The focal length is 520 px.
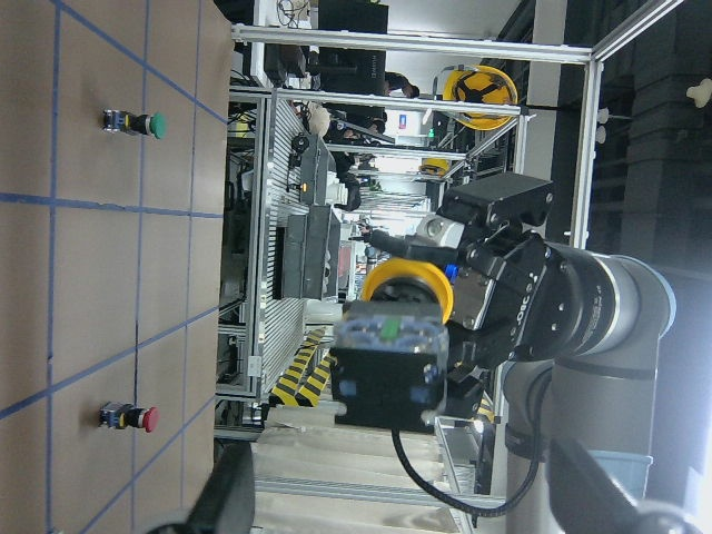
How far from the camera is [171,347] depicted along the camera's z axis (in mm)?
1068

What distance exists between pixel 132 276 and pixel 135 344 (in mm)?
122

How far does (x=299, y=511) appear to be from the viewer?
5.059 feet

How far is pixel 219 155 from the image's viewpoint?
1.277 m

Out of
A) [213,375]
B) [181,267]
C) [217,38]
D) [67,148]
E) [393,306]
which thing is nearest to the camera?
[393,306]

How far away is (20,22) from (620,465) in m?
0.730

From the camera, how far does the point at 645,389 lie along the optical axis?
0.418 meters

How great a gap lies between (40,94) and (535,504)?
0.712 metres

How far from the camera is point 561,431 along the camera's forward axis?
0.430 meters

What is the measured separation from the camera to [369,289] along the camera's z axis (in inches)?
12.79

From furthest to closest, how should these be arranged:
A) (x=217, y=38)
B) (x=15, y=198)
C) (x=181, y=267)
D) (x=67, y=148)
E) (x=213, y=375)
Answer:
(x=213, y=375)
(x=217, y=38)
(x=181, y=267)
(x=67, y=148)
(x=15, y=198)

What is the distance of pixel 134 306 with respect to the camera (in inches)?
34.57

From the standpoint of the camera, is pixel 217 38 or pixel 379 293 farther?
pixel 217 38

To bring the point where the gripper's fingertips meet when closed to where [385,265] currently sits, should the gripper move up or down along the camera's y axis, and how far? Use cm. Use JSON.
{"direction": "up", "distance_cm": 6.0}

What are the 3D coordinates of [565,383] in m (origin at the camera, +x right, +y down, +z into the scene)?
(0.172, 0.095, 0.429)

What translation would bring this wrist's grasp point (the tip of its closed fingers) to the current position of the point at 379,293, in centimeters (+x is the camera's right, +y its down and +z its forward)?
(0.0, -4.3, 15.6)

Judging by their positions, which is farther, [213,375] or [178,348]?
[213,375]

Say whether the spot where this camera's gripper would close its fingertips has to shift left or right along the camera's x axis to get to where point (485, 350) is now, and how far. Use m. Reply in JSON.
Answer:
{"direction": "right", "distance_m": 0.072}

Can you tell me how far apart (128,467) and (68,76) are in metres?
0.648

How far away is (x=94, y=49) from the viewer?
0.702 m

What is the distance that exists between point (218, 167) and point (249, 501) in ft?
3.998

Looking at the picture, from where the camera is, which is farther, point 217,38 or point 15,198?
point 217,38

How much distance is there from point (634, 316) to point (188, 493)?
1.151 meters

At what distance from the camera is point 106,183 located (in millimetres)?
761

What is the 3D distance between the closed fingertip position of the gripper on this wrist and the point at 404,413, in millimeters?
144

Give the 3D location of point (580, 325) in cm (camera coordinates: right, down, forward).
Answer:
(16.1, 4.1, 37.5)

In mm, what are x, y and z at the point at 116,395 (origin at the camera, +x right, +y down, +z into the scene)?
(-394, 205, 838)
